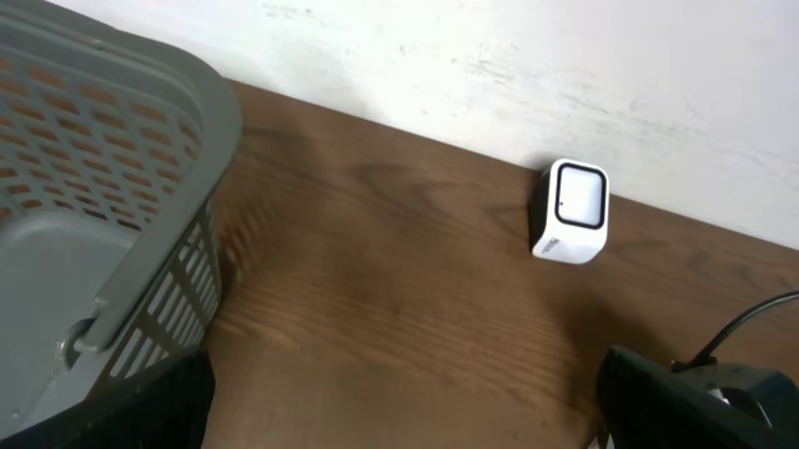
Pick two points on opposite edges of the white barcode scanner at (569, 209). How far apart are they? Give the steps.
True size ≈ 13.8 cm
Endpoints: (563, 261), (575, 161)
Size in pixels = √((575 − 563)² + (261 − 161)²) = 101 px
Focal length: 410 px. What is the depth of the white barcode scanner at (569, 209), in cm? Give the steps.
Depth = focal length × true size ÷ size in pixels = 410 × 13.8 ÷ 101 = 56.0 cm
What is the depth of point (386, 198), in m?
0.565
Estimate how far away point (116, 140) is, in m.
0.353
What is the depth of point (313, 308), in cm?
47.2
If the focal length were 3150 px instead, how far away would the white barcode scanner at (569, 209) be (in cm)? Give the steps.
Depth = focal length × true size ÷ size in pixels = 3150 × 13.8 ÷ 101 = 430.4 cm
